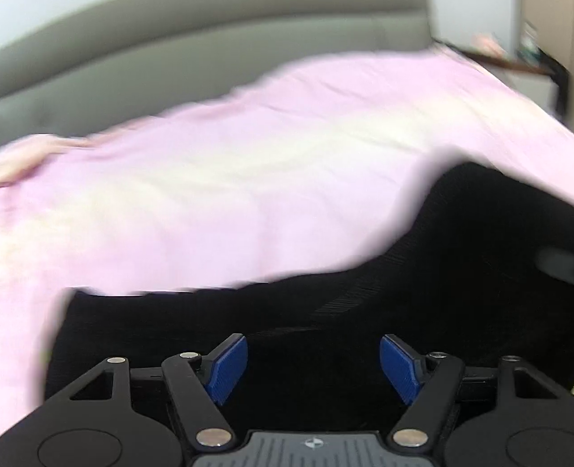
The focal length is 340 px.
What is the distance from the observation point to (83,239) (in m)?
0.44

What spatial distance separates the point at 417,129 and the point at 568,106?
1.62m

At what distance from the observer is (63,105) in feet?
3.06

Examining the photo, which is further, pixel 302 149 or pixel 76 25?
pixel 76 25

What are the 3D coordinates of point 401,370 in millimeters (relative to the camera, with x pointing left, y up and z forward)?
(-40, -47, 105)

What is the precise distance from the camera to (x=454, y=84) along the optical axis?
2.660 ft

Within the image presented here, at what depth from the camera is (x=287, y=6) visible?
1.06m

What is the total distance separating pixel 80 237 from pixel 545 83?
6.563 feet

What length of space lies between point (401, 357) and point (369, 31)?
1.36 meters

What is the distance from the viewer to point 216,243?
41.7 cm

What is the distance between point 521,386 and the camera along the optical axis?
70 mm

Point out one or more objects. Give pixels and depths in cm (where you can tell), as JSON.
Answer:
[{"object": "black pants", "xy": [469, 275]}, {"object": "grey headboard", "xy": [203, 46], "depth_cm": 101.9}, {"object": "bed", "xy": [230, 186], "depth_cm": 52.3}]

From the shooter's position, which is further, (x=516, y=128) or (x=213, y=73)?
(x=213, y=73)

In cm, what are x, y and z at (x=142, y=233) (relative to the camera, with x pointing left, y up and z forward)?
(20.4, 0.2, 44.3)

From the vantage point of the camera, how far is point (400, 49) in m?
1.18

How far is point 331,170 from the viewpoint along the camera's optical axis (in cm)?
53.8

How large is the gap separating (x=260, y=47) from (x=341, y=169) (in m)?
0.79
